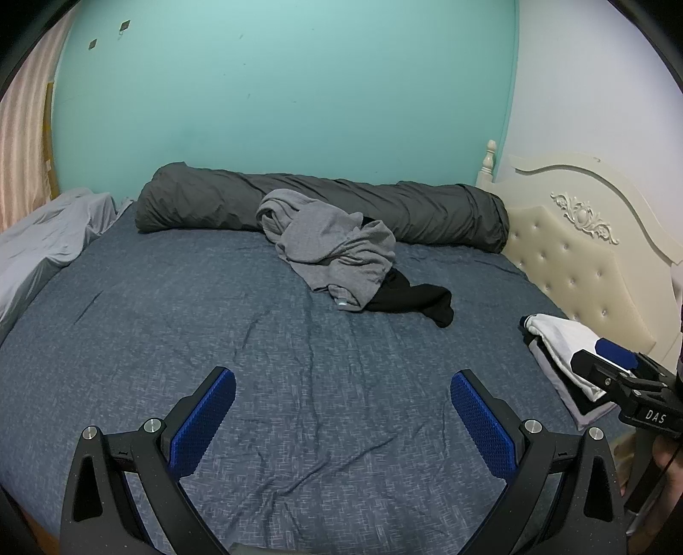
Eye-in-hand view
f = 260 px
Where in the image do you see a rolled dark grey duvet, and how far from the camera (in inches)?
(427, 213), 42.6 inches
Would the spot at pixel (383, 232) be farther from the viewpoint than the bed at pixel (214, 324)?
yes
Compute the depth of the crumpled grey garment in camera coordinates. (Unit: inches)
31.3 inches
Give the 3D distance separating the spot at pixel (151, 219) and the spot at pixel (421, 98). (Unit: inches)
53.5 inches
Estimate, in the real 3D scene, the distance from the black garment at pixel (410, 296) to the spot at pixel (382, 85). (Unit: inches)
40.5 inches
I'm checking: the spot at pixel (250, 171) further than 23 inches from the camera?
yes
